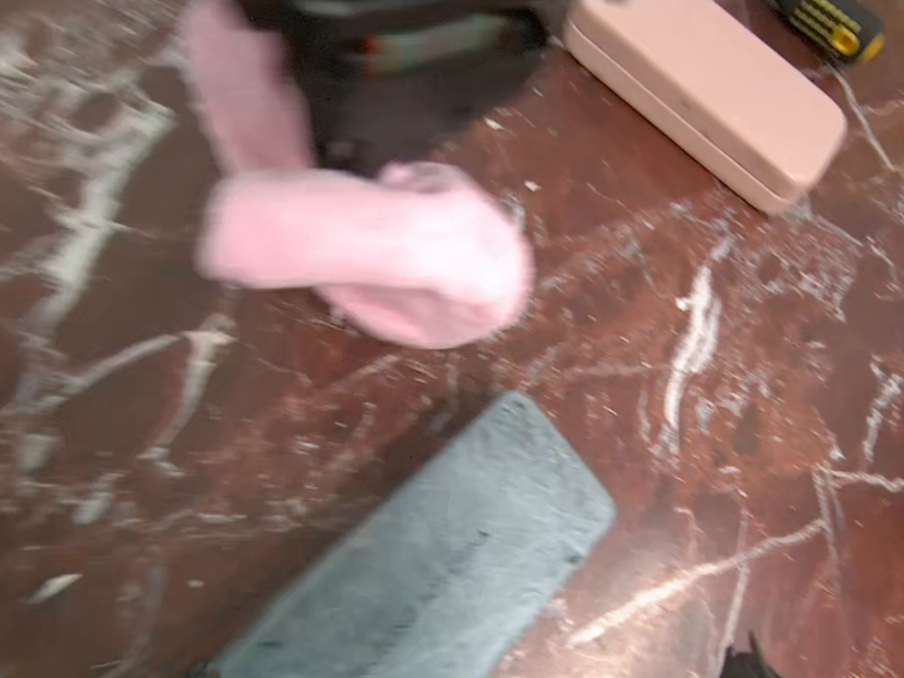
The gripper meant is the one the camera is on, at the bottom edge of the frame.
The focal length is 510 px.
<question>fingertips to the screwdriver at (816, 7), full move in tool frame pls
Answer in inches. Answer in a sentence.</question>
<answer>Using the gripper's own axes, the move from the fingertips to the screwdriver at (816, 7) is 8.9 in to the right, 5.7 in up and 13.3 in forward.</answer>
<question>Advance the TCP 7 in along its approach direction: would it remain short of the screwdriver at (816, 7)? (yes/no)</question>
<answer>yes</answer>
